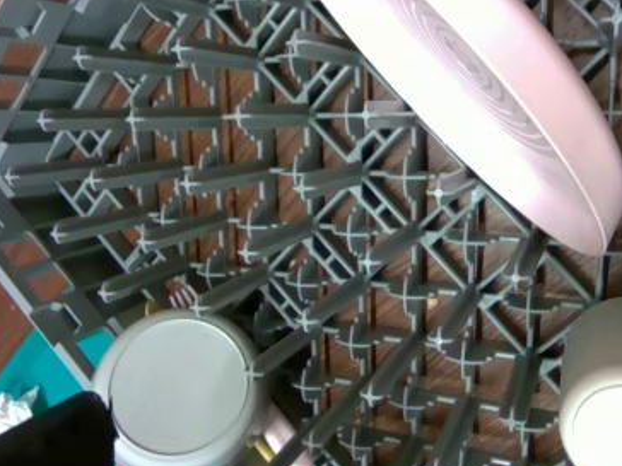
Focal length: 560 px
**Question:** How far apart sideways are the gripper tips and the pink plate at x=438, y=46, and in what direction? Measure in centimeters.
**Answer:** right: 3 centimeters

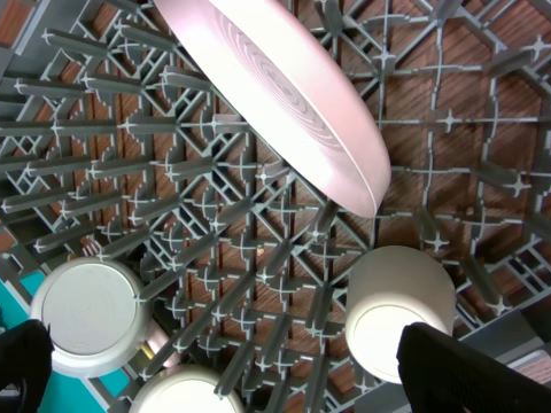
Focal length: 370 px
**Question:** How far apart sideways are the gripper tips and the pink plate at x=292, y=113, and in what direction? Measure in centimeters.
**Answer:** right: 5 centimeters

